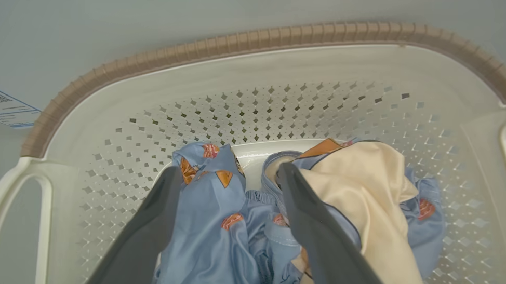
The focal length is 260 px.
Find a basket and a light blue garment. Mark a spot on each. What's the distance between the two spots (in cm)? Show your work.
Basket: pixel (269, 90), depth ≈ 18.1 cm
Light blue garment: pixel (426, 231), depth ≈ 16.9 cm
Offset across the image ≈ 14.5 cm
Depth offset = 18.1 - 16.9 = 1.2 cm
Straight-line distance = sqrt(offset across the image^2 + depth offset^2) = sqrt(14.5^2 + 1.2^2) = 14.5 cm
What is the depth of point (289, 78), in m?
0.17
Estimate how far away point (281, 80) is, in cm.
17.2
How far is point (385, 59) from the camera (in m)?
0.15
